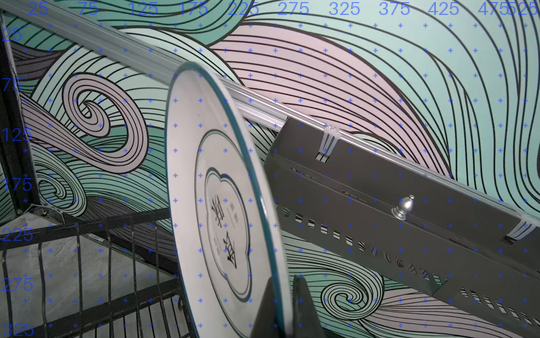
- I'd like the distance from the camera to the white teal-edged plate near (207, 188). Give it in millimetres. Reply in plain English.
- The image puts the white teal-edged plate near (207, 188) at a depth of 181mm.
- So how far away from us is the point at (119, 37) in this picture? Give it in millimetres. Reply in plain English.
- In this image, the depth of the point at (119, 37) is roughly 317mm.
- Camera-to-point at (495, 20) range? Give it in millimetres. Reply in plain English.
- The point at (495, 20) has a depth from the camera of 219mm.
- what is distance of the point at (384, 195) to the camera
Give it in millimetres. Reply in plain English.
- The image puts the point at (384, 195) at a depth of 298mm.
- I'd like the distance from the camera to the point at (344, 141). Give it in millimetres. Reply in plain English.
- The point at (344, 141) sits 282mm from the camera.
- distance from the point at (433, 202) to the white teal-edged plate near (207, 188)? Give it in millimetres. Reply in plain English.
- The distance of the point at (433, 202) from the white teal-edged plate near (207, 188) is about 285mm.
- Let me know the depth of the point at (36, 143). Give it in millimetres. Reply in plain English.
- The image puts the point at (36, 143) at a depth of 475mm.
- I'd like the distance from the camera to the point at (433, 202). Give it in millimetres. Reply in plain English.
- Measured from the camera, the point at (433, 202) is 283mm away.
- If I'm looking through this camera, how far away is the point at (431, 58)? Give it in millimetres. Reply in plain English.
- The point at (431, 58) lies at roughly 249mm from the camera.
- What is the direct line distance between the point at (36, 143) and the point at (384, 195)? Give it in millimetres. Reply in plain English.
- The real-world distance between the point at (36, 143) and the point at (384, 195) is approximately 653mm.
